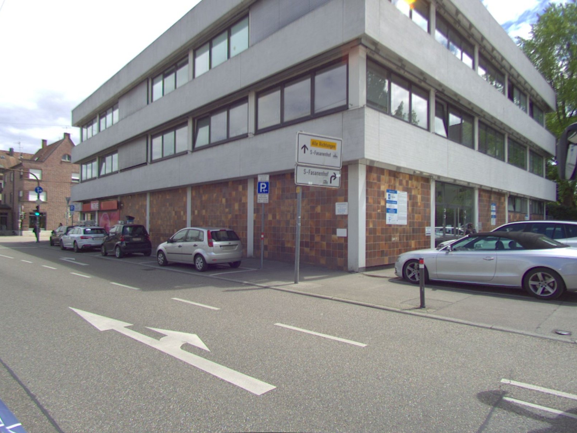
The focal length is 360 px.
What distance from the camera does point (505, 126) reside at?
22764 millimetres

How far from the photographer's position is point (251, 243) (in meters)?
15.3

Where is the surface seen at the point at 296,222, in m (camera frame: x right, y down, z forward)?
(0.28, 0.20, 13.42)

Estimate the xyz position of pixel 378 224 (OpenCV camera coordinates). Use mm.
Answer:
(3029, 283, 12329)

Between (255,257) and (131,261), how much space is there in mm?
5578

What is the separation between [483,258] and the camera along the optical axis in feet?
27.7

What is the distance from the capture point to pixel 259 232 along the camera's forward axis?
14855mm

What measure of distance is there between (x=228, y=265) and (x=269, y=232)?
8.39ft

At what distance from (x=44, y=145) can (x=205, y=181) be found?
50490 millimetres

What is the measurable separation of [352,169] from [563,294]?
620 centimetres

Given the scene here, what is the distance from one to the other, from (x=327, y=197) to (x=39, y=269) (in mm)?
10643

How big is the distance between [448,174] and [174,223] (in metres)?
14.0

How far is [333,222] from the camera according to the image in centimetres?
1219

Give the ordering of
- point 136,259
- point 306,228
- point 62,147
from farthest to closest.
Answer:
1. point 62,147
2. point 136,259
3. point 306,228

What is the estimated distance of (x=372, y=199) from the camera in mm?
12059

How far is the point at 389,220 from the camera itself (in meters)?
12.8

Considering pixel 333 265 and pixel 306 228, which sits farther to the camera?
pixel 306 228

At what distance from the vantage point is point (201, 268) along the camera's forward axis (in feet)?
38.2

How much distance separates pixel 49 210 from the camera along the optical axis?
161 ft

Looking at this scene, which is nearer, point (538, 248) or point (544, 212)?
point (538, 248)

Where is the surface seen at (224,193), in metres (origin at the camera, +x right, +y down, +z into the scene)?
(-2.99, -1.03, 16.69)

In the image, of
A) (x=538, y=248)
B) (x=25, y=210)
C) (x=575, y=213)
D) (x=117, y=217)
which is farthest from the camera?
(x=25, y=210)
